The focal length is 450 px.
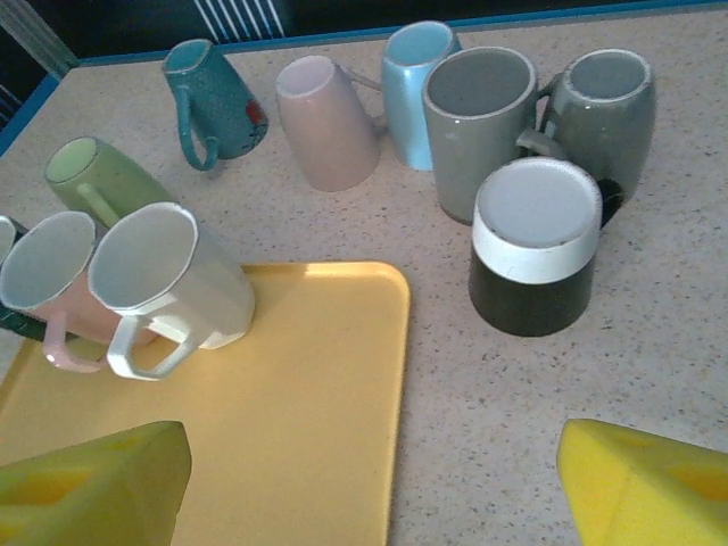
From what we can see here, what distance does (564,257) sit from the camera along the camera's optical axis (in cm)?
24.5

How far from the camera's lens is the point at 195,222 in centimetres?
30.0

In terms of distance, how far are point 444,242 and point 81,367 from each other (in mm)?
291

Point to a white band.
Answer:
(535,250)

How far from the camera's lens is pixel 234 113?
0.465m

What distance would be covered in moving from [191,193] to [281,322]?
21.2cm

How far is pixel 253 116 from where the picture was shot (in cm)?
48.6

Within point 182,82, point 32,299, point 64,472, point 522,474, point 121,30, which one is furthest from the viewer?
point 121,30

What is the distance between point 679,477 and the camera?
68 mm

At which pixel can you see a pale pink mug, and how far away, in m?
[51, 284], 0.333 m

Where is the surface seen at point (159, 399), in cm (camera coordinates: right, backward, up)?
(-17.2, -37.0, -10.2)

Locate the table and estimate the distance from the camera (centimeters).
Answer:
[478, 387], 31.1 centimeters

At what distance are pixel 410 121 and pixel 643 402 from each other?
271 mm

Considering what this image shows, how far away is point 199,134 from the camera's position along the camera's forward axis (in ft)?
1.564

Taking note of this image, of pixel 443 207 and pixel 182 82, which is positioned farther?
pixel 182 82

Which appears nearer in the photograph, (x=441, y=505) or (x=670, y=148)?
(x=441, y=505)

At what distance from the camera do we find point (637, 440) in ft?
0.256

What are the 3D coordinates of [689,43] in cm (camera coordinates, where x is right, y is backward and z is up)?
(30.4, -41.4, 21.9)

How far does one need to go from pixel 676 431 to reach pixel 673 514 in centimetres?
26.1

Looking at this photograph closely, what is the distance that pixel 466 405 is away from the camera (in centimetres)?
30.7
